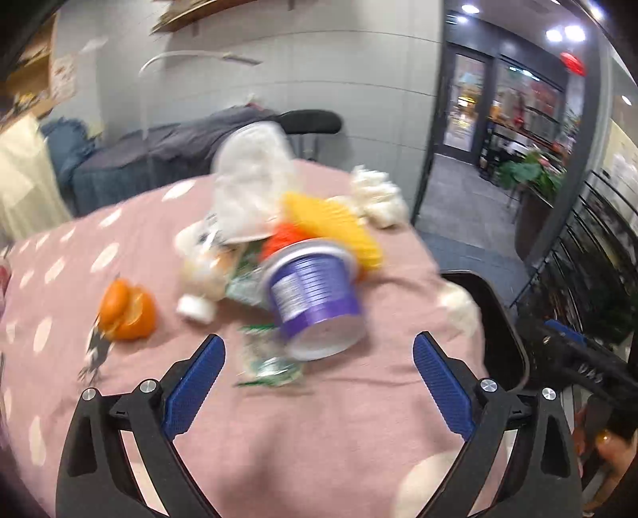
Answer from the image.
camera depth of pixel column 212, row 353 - 0.097 m
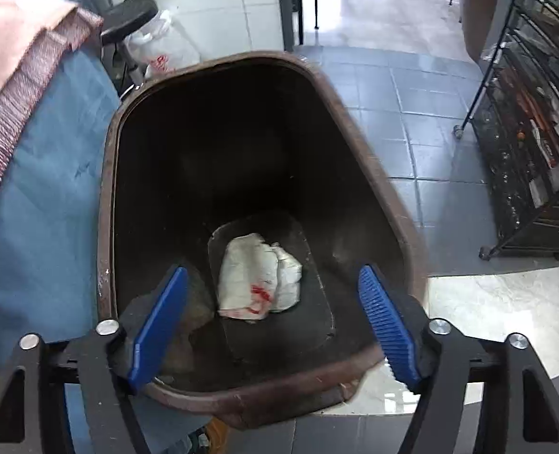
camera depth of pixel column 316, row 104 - 0.258 m
